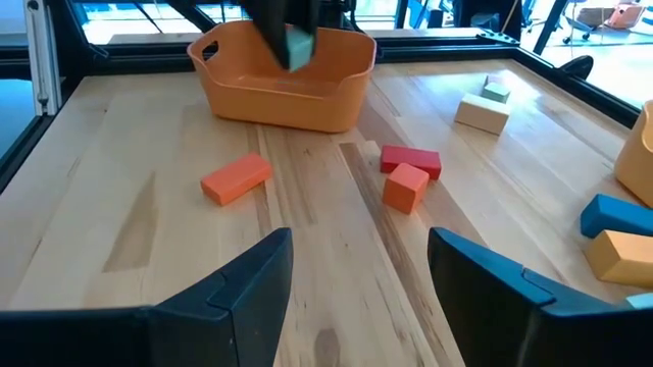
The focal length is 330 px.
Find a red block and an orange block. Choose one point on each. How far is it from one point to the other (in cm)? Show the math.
Red block: pixel (410, 159), depth ≈ 33.8 cm
Orange block: pixel (235, 177), depth ≈ 30.3 cm
Difference across the image ≈ 16.9 cm
Depth difference = 33.8 - 30.3 = 3.5 cm
Straight-line distance = √(difference across the image² + depth difference²) = √(16.9² + 3.5²) = 17.3 cm
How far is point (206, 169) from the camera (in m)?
0.33
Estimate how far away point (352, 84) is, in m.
0.34
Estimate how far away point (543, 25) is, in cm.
291.3
